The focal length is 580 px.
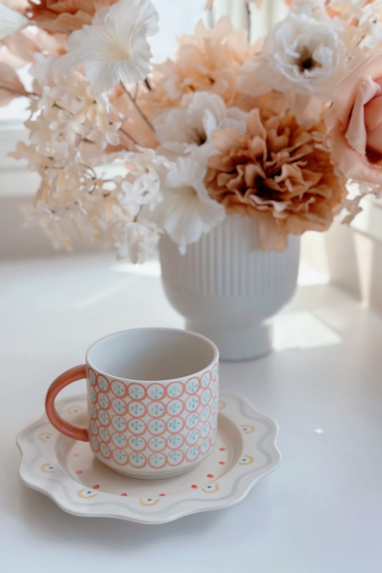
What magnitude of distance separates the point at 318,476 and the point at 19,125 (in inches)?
36.7

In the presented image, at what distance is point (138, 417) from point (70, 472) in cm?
9

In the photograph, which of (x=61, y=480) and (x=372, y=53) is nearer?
(x=61, y=480)

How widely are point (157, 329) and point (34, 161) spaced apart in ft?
0.73

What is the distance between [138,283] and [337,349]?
370 mm

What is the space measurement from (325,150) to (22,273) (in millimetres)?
626

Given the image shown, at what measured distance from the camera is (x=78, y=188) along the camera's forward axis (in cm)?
58

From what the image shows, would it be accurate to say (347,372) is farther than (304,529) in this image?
Yes

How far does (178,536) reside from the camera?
1.32ft

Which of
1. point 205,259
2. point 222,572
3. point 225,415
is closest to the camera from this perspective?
point 222,572

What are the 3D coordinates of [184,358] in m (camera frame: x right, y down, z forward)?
(-0.01, 0.06, 0.50)

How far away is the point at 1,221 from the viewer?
1.08m

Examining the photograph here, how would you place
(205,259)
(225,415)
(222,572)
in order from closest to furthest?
(222,572) < (225,415) < (205,259)

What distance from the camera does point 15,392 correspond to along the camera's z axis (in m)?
0.61

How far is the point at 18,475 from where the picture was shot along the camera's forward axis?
457 mm

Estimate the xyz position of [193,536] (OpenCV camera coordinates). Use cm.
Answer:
(0, 17, 40)

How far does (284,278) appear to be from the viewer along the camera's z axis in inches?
25.8

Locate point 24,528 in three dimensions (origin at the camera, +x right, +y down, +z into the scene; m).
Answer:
(-0.12, 0.17, 0.41)

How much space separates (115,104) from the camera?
658 millimetres

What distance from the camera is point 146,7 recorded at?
453mm

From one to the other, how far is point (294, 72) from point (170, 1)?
801mm

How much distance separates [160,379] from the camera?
0.51 metres
